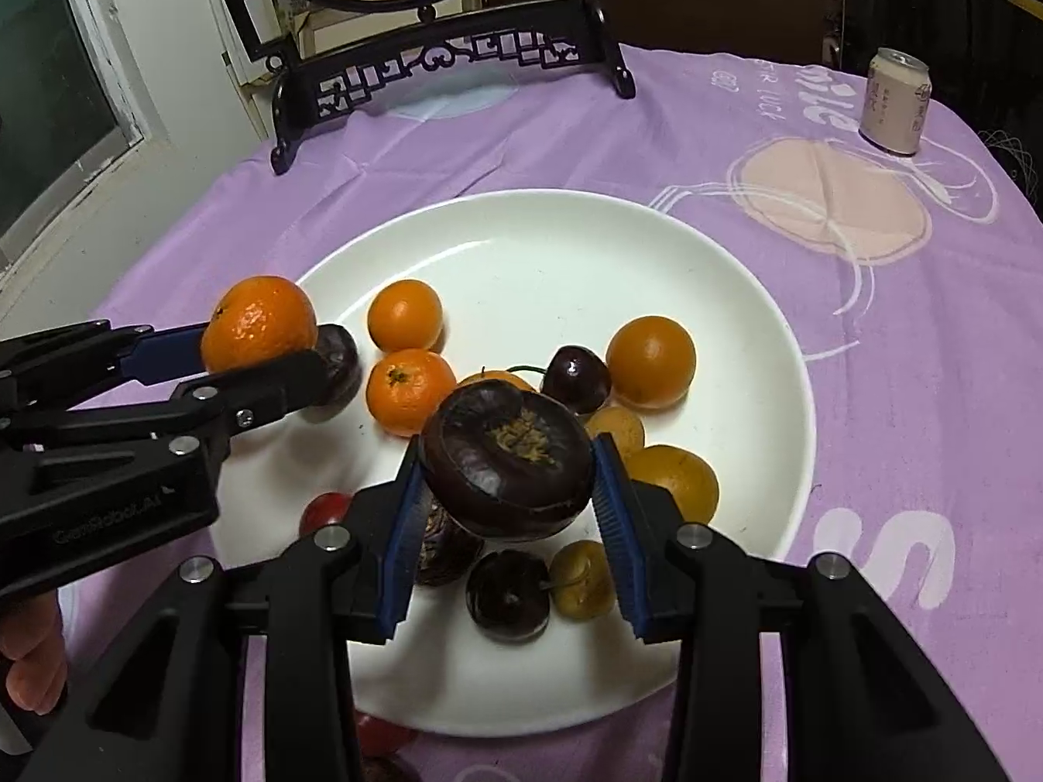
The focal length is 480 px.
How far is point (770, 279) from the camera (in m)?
0.24
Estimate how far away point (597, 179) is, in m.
0.33
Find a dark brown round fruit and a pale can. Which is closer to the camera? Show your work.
Dark brown round fruit: pixel (509, 461), depth ≈ 10.0 cm
Pale can: pixel (896, 101), depth ≈ 27.9 cm
Depths: 10.0 < 27.9
Closer to the camera: dark brown round fruit
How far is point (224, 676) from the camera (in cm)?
4.7
